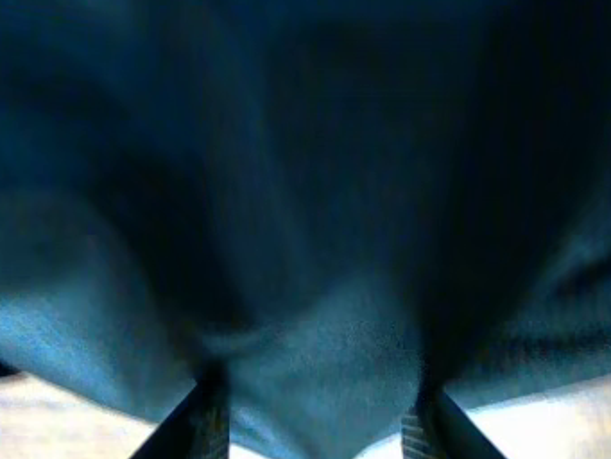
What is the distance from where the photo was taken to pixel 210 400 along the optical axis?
8.8cm

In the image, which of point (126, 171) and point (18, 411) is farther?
point (18, 411)

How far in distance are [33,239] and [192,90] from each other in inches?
1.38

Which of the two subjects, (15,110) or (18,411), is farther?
(18,411)

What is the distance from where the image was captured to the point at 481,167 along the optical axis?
0.083 metres

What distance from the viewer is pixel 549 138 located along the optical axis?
80 millimetres

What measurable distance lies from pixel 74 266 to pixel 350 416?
55mm

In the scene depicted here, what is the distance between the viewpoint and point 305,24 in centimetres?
7.6

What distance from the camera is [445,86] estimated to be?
0.078 metres

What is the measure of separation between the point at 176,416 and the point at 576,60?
7.1 centimetres

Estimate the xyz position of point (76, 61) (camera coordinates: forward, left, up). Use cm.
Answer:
(8.4, 3.3, 2.4)

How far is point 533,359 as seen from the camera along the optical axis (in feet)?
0.313

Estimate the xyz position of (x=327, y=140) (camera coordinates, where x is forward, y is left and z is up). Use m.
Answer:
(0.084, -0.003, 0.013)

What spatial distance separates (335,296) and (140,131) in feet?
0.132

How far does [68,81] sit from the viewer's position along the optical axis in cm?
8.6

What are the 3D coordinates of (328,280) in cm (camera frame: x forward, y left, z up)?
(9.5, -0.4, -0.8)

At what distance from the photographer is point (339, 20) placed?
0.247 ft

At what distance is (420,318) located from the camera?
96 mm

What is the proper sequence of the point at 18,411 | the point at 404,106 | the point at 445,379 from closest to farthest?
the point at 404,106 < the point at 445,379 < the point at 18,411

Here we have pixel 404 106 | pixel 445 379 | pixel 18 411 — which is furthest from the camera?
pixel 18 411

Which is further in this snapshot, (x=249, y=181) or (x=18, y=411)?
(x=18, y=411)
